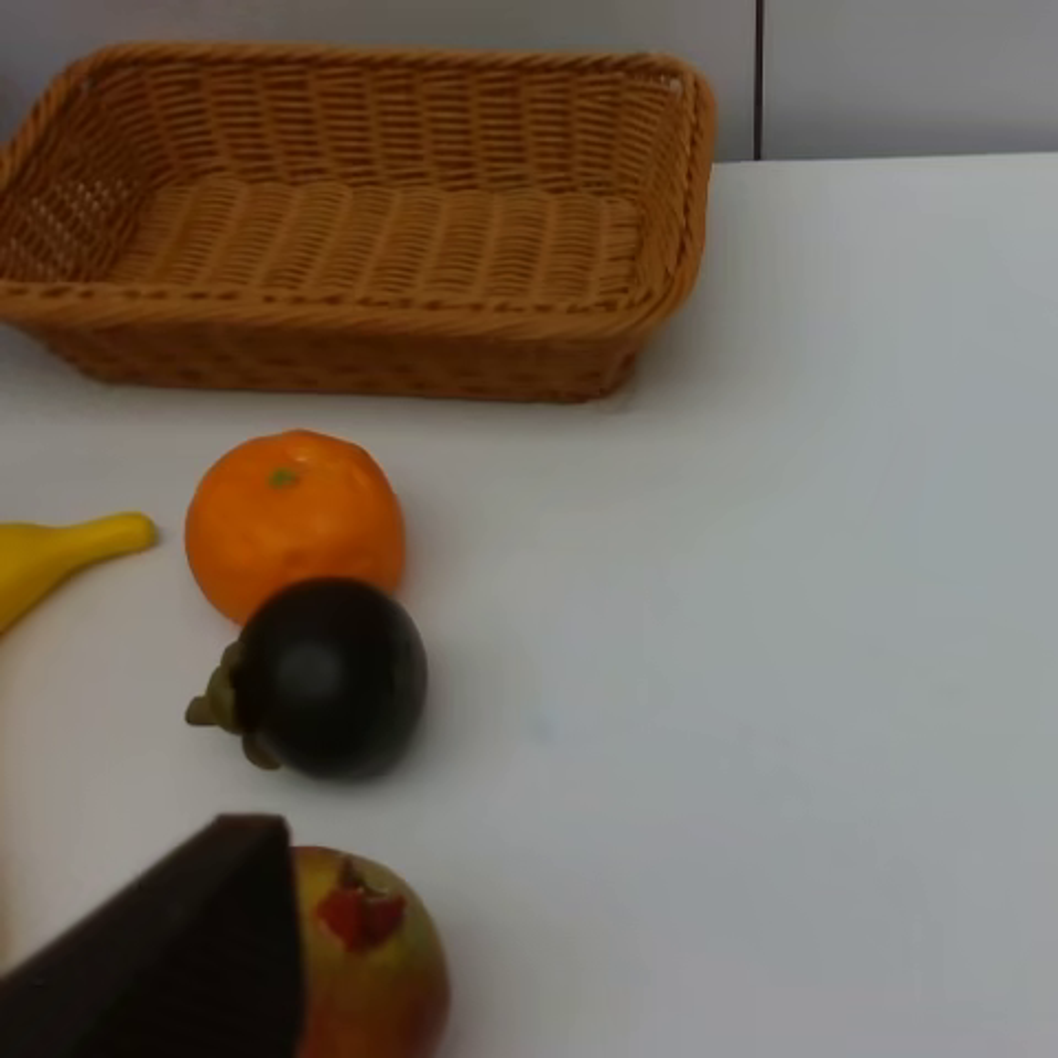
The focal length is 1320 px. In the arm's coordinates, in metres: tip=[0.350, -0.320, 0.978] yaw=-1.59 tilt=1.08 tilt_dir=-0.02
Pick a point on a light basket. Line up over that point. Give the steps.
Light basket: pixel (355, 364)
Where the gripper would land: below the image
Offset right in the image ≈ -0.140 m
Offset up in the image ≈ 0.335 m
Image right, in the arm's axes = (cos(yaw), sin(yaw)) = (cos(-1.59), sin(-1.59)) = (-0.019, -1.000)
Image up, in the arm's axes = (-sin(yaw), cos(yaw)) = (1.000, -0.019)
Move = offset right * image right + offset up * image up = -0.140 * (-0.019, -1.000) + 0.335 * (1.000, -0.019) = (0.338, 0.134) m
New position = tip + move = (0.350, -0.320) + (0.338, 0.134) = (0.688, -0.186) m
Length of the move = sqrt(0.338^2 + 0.134^2) = 0.364 m
Lined up before moving (within 0.02 m)? 0.364 >= 0.02, so no
